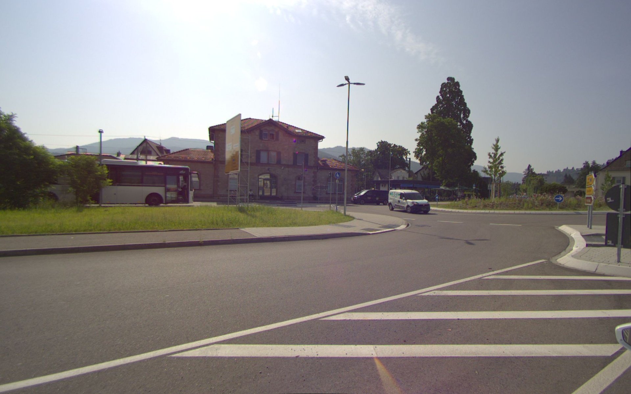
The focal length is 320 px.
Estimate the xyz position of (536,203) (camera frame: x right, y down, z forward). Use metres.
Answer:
(19.00, 0.32, 28.12)

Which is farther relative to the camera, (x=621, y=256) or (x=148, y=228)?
(x=148, y=228)

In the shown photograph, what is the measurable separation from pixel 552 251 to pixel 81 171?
22.0 metres

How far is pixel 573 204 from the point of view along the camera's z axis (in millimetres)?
28023

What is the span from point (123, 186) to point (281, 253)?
19.0m

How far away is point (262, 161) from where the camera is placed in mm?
43305

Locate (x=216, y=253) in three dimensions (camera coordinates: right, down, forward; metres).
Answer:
(-2.51, 1.30, 8.01)

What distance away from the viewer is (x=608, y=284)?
18.3 feet

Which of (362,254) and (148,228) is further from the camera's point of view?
(148,228)

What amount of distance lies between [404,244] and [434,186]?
61.7 m

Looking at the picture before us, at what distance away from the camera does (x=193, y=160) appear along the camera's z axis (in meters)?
41.1

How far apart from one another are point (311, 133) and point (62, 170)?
30794mm

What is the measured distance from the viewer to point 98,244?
847 cm

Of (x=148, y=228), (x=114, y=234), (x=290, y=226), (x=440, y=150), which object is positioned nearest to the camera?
(x=114, y=234)

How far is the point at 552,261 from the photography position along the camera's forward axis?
7.52 meters

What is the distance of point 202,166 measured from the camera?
4141 cm

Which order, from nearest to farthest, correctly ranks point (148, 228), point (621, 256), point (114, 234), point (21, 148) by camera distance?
point (621, 256)
point (114, 234)
point (148, 228)
point (21, 148)

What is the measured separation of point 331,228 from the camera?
1310 centimetres

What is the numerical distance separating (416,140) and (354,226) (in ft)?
184

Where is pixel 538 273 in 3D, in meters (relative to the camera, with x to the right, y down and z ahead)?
(4.29, 1.38, 6.29)

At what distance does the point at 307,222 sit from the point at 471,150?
7491 centimetres

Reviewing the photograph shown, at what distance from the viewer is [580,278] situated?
19.4ft
